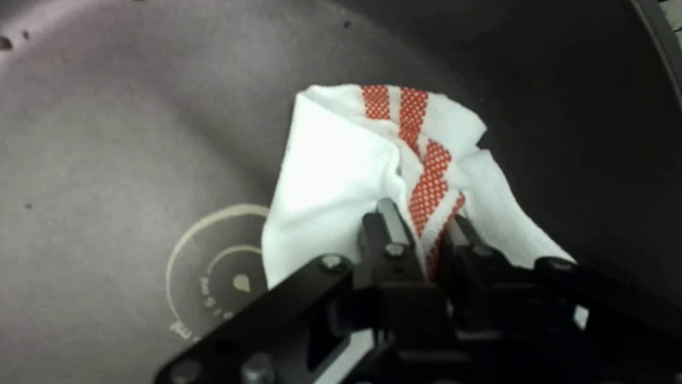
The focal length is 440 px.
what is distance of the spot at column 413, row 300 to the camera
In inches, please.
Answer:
3.9 inches.
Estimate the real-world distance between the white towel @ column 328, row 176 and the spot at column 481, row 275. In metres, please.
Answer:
0.064 metres.
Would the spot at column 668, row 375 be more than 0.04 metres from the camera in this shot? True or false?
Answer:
True.
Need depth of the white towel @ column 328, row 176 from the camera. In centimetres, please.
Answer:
16.0 centimetres.
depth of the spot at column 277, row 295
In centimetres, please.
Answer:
10.5 centimetres.
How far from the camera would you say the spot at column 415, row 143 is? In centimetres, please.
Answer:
16.1 centimetres.
